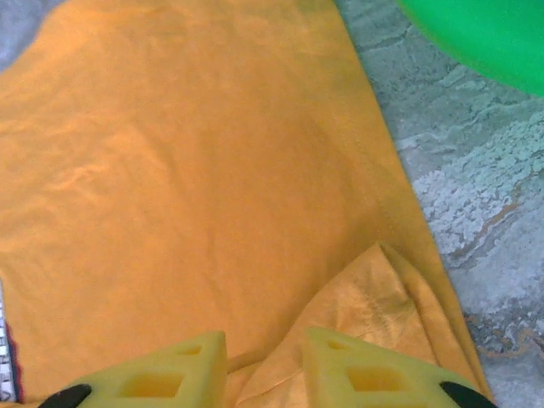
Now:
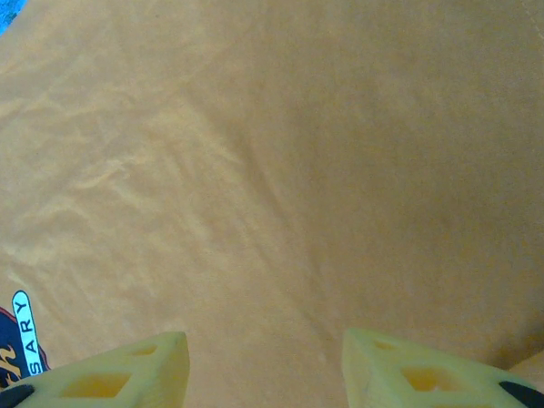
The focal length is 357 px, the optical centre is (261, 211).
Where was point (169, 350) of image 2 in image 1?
on the gripper
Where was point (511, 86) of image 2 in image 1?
[382, 275]
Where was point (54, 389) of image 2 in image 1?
on the gripper
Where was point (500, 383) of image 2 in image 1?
on the gripper
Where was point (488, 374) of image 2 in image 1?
on the gripper
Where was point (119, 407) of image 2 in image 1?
on the gripper
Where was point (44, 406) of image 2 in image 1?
on the gripper
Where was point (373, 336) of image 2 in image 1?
on the gripper
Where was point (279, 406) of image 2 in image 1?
out of view
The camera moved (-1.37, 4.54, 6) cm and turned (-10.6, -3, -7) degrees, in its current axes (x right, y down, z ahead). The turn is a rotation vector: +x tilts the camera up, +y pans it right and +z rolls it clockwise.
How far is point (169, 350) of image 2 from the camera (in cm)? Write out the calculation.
In image 1: it moves with the camera, so can't triangulate
Depth ≈ 8.0 cm
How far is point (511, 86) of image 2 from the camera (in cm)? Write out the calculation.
In image 1: (382, 275)
Lens distortion: small
Corrected for the turn = (382, 275) rotated by (10.6, 3, 7) degrees = (396, 224)
Shift in y = 224 - 86 = 138 px
Pixels from centre = 224 - 211 = 13 px
Depth = (focal length * move down - pixels from centre * move ahead) / shift = (357 * 4.54 - 13 * 6) / 138 = (1620.78 - 78) / 138 = 1542.78 / 138 = 11.2 cm
